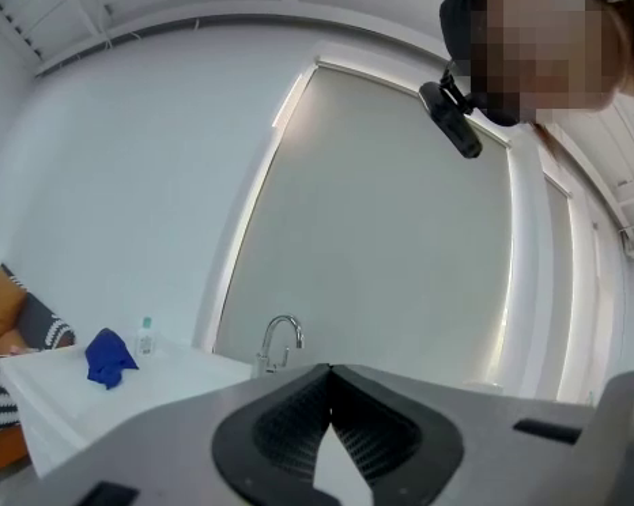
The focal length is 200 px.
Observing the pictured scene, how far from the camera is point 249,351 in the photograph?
31.44 inches

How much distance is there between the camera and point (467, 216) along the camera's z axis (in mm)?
1029

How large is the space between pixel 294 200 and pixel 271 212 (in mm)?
121

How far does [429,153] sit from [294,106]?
83.1 centimetres

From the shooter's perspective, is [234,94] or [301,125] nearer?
[234,94]

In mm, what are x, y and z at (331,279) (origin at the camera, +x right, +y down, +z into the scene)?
(62, 116, 890)

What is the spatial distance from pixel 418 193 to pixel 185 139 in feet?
3.830

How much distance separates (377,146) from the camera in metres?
1.047

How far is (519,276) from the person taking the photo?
953mm

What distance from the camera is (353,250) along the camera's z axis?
0.924 meters

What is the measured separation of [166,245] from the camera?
2.252 feet

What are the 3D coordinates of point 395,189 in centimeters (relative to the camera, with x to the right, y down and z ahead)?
(40.1, -33.3, 100.4)

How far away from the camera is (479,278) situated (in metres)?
0.973

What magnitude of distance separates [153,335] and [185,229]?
1.289 ft

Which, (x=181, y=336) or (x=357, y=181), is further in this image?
(x=357, y=181)

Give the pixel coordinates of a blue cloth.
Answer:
(109, 355)

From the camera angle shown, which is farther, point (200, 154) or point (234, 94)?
point (234, 94)

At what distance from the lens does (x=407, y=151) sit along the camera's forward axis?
3.478ft
